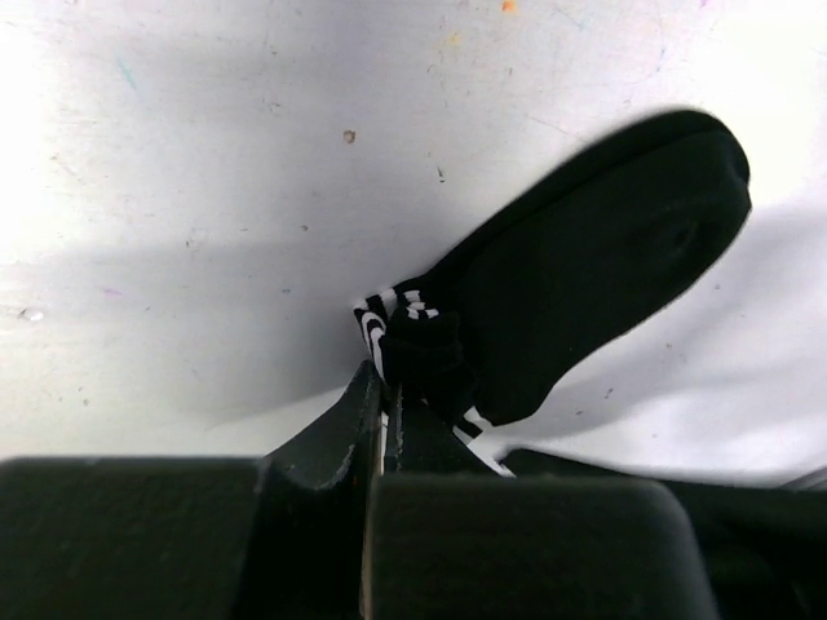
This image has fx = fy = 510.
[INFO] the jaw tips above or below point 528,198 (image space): below
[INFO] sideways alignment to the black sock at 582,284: 59 mm to the right
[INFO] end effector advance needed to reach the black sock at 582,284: 27 mm
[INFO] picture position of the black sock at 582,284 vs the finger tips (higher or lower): higher
